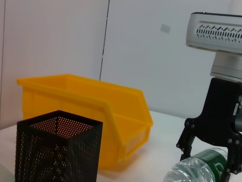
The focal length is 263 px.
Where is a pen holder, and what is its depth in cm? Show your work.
Pixel: (56, 157)
Opposite edges: (15, 152), (99, 155)
Size in pixels = √((99 - 15)² + (155 - 152)²) = 84 px
Physical size ≈ 9.7 cm
Distance from the camera = focal length × physical size / size in pixels = 263 × 9.7 / 84 = 30.4 cm
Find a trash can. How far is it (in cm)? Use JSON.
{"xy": [86, 113], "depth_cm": 41.6}
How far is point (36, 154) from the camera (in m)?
0.288
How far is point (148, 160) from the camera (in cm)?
49.3
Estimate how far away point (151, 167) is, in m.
0.468
